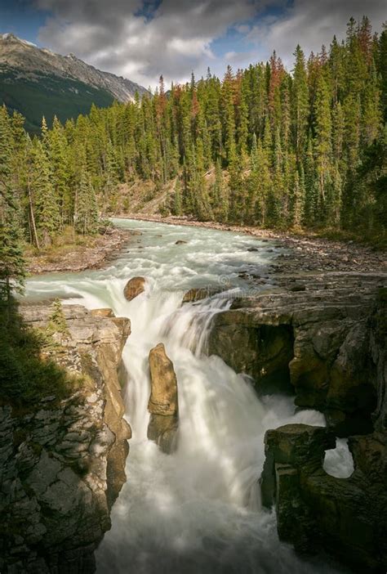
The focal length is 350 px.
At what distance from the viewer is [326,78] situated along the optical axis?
74.2 metres

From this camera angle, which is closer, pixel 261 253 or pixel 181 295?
pixel 181 295

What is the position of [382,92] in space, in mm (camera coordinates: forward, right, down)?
(61656, 33247, -34109)

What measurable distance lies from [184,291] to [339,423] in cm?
1154

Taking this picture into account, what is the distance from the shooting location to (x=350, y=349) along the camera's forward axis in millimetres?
12273

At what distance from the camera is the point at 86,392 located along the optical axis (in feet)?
36.9

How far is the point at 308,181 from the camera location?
53.2 meters

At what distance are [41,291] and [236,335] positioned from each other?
14.7 metres

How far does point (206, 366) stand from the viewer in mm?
15594

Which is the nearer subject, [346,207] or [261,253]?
[261,253]

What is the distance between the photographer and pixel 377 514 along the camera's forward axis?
852cm

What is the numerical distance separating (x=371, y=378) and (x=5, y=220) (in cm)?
2529

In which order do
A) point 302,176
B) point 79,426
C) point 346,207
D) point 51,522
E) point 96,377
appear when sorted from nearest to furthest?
point 51,522 → point 79,426 → point 96,377 → point 346,207 → point 302,176

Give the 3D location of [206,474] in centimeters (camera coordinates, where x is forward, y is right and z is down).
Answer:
(1227, 47, 656)

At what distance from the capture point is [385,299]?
34.7ft

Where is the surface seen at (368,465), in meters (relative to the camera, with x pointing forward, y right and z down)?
(8.99, 4.49, 4.58)

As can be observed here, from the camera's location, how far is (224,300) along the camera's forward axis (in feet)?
61.1

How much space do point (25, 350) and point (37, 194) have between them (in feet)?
101

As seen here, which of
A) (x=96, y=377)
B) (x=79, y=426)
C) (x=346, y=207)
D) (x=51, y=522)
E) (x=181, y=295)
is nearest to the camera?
(x=51, y=522)

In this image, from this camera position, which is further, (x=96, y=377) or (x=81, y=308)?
(x=81, y=308)

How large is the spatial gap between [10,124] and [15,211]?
2828cm

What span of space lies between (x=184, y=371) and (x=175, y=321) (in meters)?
3.18

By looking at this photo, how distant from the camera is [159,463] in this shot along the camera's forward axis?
12.6 meters
